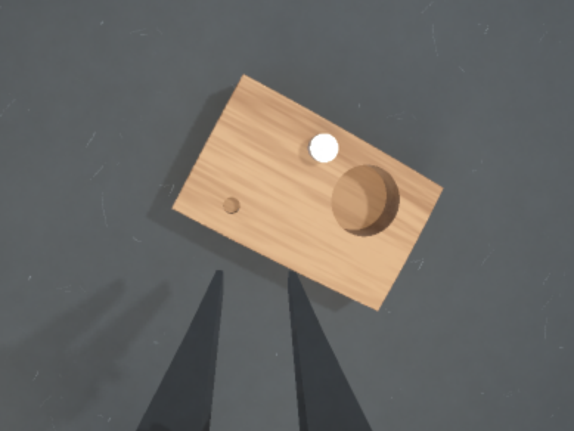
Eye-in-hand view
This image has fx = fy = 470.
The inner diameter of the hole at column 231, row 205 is 0.9 cm.
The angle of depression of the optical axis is 79 deg.
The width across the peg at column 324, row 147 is 1.5 cm.
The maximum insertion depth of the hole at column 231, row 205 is 0.5 cm.
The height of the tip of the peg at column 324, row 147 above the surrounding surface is 0.9 cm.
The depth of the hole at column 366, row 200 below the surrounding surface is 2.3 cm.
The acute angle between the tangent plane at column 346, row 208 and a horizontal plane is 0 deg.
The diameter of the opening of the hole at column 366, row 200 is 4.1 cm.
